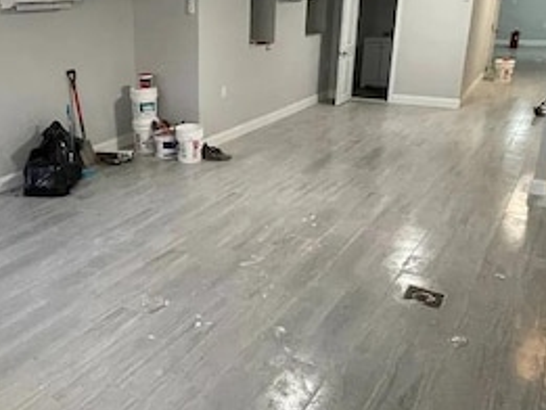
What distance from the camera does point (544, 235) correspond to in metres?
4.08

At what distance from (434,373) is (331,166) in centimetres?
288

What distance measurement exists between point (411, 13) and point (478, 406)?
19.9 ft

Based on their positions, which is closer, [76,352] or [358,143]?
[76,352]

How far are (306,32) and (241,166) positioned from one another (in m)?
3.01

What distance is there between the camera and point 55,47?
4.40 metres

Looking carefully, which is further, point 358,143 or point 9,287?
point 358,143

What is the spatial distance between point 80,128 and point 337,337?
10.7 feet

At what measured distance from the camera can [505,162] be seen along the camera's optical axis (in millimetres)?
5555

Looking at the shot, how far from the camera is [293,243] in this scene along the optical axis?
3.65 meters

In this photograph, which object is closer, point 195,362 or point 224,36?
point 195,362

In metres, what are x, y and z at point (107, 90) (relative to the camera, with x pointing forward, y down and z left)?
(5.14, -1.19, 1.74)

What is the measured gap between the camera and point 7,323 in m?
2.54

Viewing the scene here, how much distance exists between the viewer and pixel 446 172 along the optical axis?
521 centimetres

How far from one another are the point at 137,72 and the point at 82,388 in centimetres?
402

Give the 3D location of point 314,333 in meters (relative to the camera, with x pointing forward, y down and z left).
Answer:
(2.76, 0.62, -0.16)

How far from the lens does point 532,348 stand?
284 centimetres

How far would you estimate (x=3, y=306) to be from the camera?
2.67m

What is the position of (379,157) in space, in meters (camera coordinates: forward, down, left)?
(5.55, -0.49, -0.96)

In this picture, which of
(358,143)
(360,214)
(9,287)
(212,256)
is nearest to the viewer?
(9,287)

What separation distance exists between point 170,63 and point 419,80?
12.6ft

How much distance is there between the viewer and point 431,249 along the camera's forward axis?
12.2 feet

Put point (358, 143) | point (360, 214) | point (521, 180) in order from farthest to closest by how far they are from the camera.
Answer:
point (358, 143), point (521, 180), point (360, 214)
